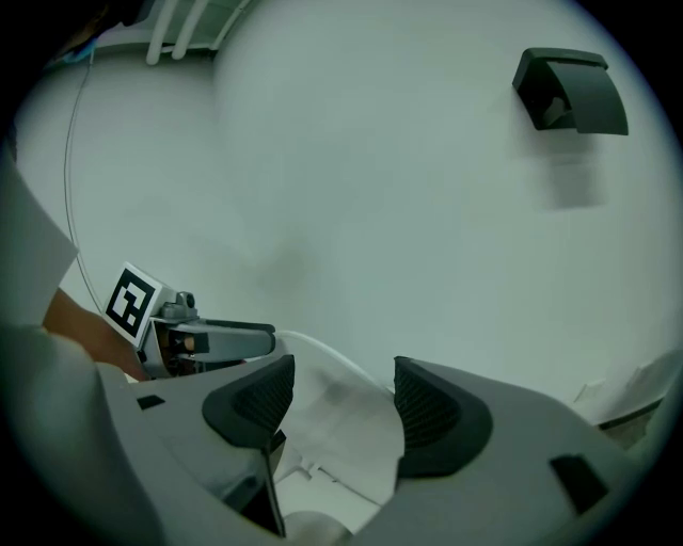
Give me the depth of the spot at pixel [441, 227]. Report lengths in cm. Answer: Approximately 27.1 cm.
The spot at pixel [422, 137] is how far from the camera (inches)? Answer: About 8.8 in from the camera.
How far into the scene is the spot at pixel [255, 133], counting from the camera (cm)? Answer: It's 43.8 cm away.
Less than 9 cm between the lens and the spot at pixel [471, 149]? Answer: nope
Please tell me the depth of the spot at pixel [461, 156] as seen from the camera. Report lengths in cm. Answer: About 20.3 cm from the camera.
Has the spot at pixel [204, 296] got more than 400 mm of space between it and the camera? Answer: yep
